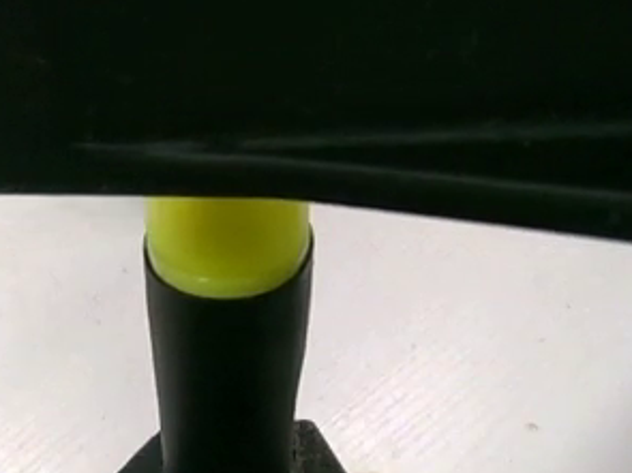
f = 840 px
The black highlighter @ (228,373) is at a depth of 3.4 inches.
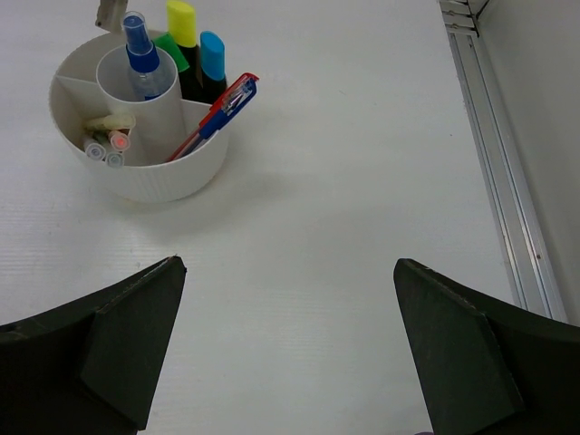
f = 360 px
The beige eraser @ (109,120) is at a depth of 11.1 inches.
